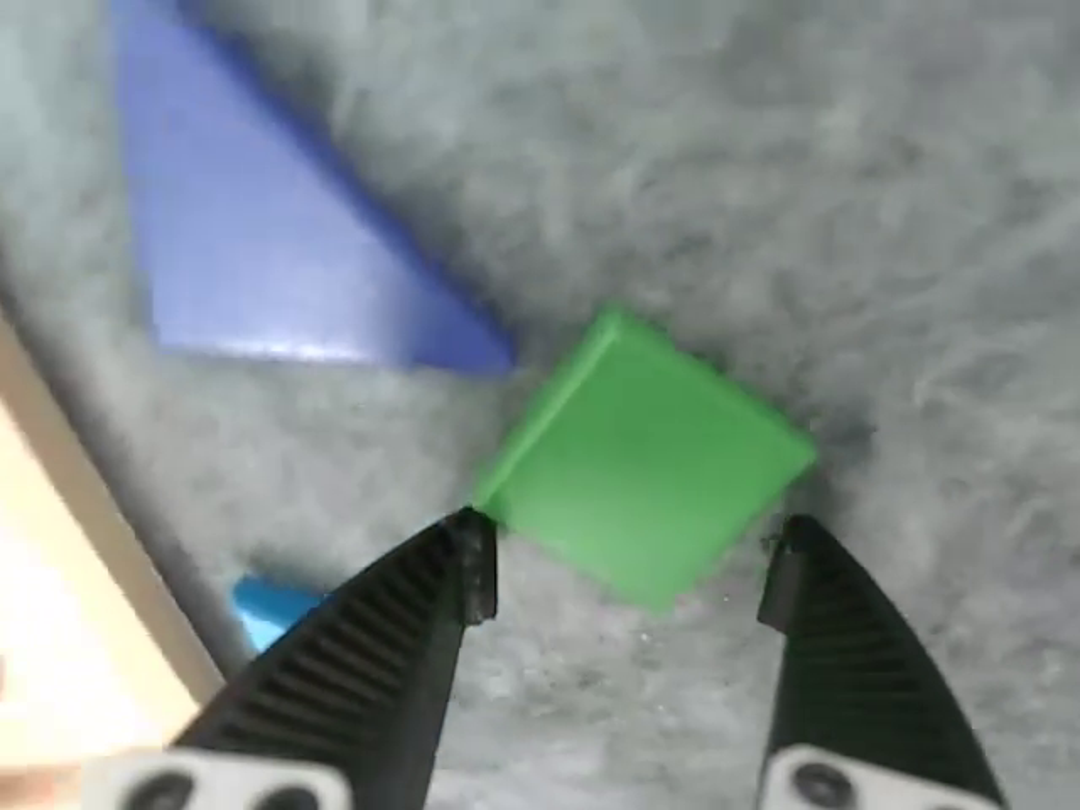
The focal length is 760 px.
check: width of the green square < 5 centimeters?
Yes
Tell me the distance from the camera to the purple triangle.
9.4 centimeters
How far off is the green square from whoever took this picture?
10.6 centimeters
